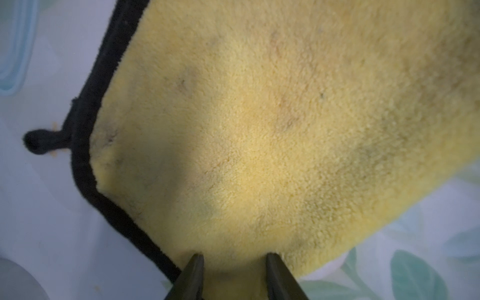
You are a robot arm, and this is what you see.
The remaining forward travel before the fingers are even with the yellow dishcloth at x=285, y=118 is 1.6 centimeters.
In the gripper frame, the vertical correction needed to align with the yellow dishcloth at x=285, y=118 is 6.8 centimeters up.
To grasp the yellow dishcloth at x=285, y=118, the jaws have to slide right.
